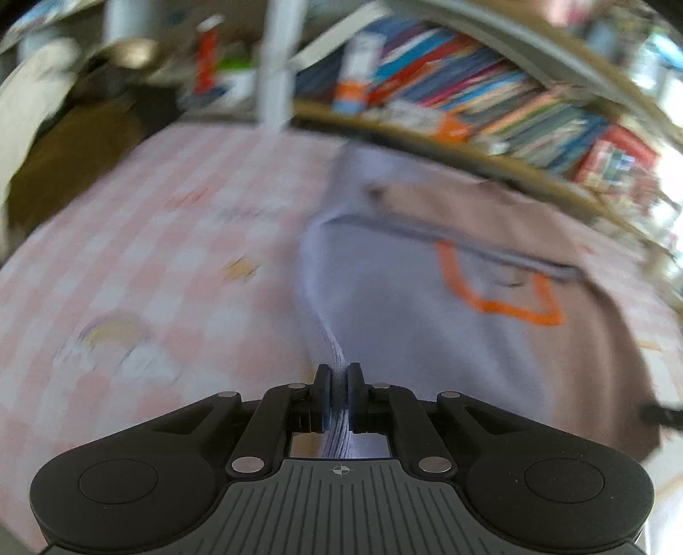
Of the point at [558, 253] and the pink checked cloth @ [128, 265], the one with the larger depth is the point at [558, 253].
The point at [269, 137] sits 44.1 centimetres from the camera.
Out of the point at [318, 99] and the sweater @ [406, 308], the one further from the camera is the point at [318, 99].
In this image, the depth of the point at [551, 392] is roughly 20.0 centimetres.
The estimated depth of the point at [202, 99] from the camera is 49.3 centimetres.
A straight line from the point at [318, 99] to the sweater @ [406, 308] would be 45.7 centimetres long.
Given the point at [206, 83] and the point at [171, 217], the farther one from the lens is the point at [206, 83].
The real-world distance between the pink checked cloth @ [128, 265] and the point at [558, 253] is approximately 46.1 centimetres.
